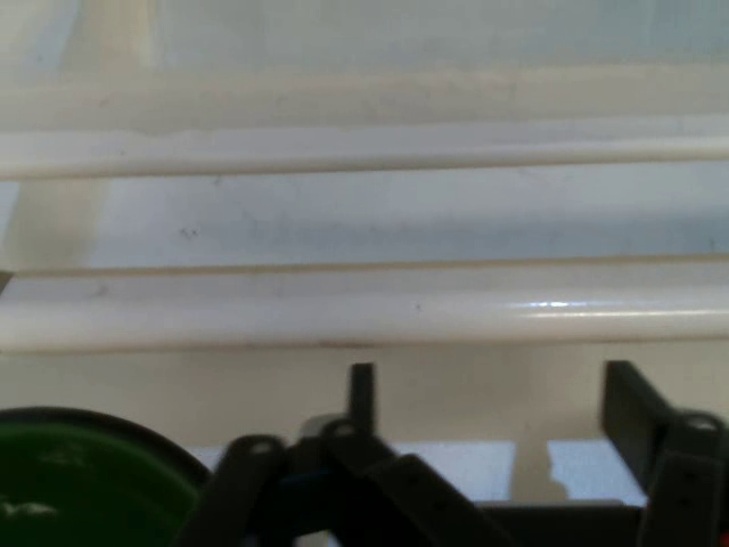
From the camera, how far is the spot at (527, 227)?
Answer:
approx. 29cm
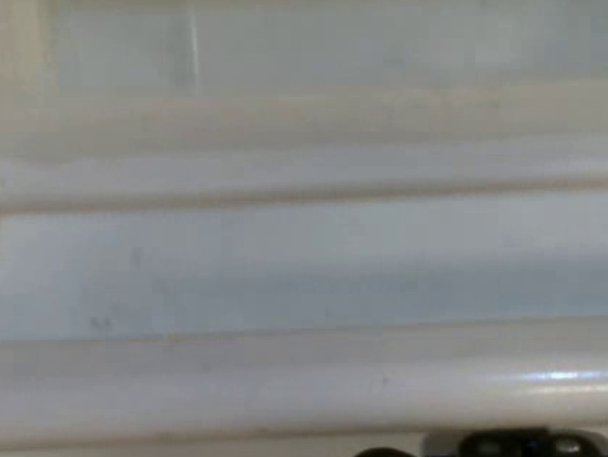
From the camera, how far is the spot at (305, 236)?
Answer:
approx. 32cm
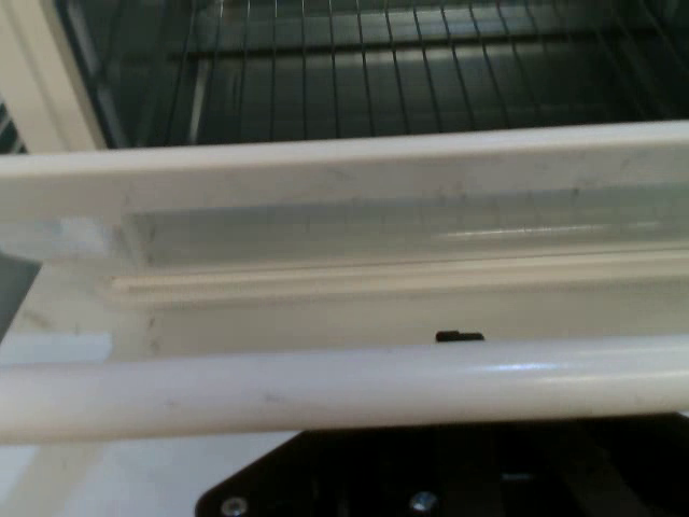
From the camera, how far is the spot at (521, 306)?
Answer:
approx. 42cm
